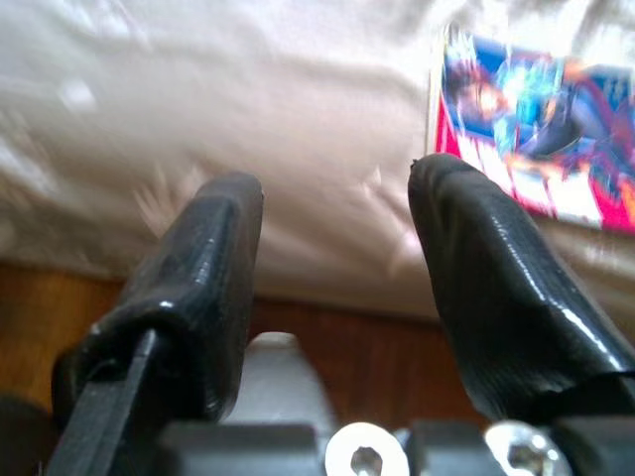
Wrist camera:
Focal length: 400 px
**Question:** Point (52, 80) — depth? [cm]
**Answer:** Estimated at 27.5cm.

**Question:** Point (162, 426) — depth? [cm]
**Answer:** Estimated at 6.2cm.

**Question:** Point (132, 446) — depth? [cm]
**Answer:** Estimated at 5.4cm.

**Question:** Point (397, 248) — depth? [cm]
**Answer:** Estimated at 32.1cm.

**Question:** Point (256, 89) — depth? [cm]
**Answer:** Estimated at 30.4cm.

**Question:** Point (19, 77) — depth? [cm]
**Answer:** Estimated at 27.1cm.

